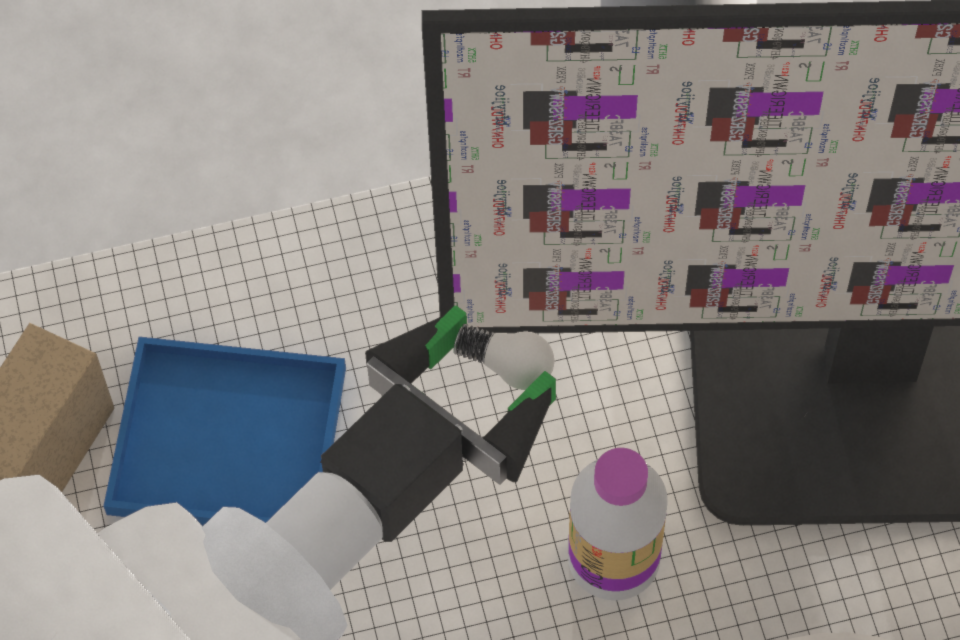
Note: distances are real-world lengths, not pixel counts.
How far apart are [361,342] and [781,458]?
272 mm

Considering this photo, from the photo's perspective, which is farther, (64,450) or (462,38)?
(64,450)

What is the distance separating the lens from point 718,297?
1.46 metres

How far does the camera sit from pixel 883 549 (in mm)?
1546

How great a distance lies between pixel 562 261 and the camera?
1420 millimetres

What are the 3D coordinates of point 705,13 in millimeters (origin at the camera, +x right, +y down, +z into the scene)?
(106, -144, 1210)

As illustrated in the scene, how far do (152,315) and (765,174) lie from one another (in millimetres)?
463

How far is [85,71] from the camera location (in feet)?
8.73

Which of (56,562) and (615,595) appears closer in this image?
(56,562)

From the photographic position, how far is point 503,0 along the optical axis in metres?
2.69

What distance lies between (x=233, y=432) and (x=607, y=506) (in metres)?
0.27

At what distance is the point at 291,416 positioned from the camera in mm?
1588

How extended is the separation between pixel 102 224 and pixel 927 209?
1.35 metres

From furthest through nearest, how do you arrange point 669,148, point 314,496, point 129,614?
point 669,148, point 314,496, point 129,614

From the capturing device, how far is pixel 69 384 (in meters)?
1.52

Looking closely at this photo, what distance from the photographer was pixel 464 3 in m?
2.69

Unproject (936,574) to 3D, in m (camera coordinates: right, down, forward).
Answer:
(0.273, 0.152, 1.538)
